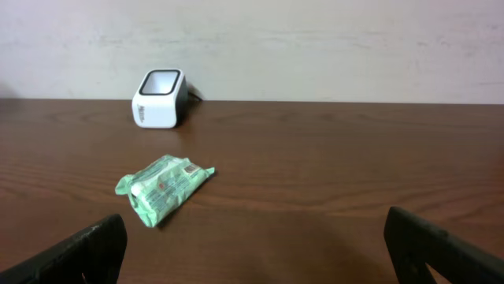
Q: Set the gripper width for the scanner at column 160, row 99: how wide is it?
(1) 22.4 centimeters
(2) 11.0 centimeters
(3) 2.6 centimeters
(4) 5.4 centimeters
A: 2
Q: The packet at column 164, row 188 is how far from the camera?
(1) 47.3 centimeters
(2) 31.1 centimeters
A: 2
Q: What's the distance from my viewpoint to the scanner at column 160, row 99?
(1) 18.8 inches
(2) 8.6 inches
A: 1
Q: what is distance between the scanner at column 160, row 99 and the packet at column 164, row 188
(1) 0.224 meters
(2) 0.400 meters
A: 1
